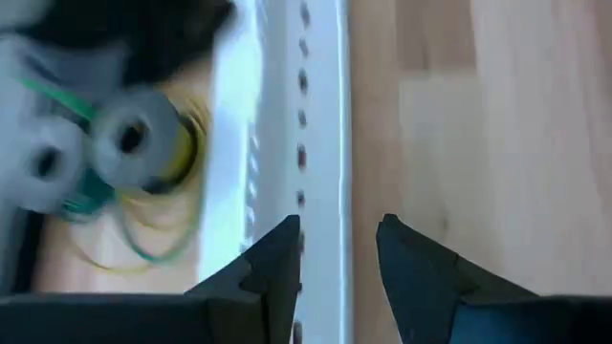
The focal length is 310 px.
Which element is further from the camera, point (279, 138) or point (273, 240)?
point (279, 138)

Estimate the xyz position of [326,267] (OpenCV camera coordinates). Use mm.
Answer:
(10, 51, 168)

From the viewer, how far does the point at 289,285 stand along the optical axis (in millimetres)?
76

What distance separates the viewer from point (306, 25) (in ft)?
0.681

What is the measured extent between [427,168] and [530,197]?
0.051 m

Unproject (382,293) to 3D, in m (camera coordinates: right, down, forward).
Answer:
(0.040, 0.065, 0.167)

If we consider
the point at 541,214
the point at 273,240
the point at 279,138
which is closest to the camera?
the point at 273,240

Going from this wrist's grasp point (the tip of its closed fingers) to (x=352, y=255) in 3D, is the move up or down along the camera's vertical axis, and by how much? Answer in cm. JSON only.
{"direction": "down", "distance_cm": 2.6}

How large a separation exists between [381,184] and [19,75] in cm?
25.7

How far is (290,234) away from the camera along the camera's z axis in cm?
8.6

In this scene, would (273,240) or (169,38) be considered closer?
(273,240)

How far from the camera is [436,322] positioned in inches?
2.53

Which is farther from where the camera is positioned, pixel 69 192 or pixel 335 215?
pixel 69 192

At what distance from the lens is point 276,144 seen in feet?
0.643

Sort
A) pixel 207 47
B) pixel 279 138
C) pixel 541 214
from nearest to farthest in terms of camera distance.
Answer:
1. pixel 541 214
2. pixel 279 138
3. pixel 207 47

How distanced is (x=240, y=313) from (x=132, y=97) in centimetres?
20.4

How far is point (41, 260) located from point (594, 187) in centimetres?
36.6

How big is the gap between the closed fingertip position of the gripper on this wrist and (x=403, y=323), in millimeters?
38

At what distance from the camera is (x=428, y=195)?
17.0cm

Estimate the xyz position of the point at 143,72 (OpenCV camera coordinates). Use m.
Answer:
(-0.124, -0.077, 0.233)

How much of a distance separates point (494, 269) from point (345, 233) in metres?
0.077

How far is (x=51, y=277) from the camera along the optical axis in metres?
0.235

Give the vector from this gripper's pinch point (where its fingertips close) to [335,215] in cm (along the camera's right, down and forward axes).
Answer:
(0.5, 0.4, 6.3)

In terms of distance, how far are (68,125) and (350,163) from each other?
0.643 ft

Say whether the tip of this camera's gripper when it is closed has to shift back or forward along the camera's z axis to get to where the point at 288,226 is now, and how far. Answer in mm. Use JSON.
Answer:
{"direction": "back", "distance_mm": 18}

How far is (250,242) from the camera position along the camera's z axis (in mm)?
188

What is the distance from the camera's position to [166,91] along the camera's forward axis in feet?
0.772
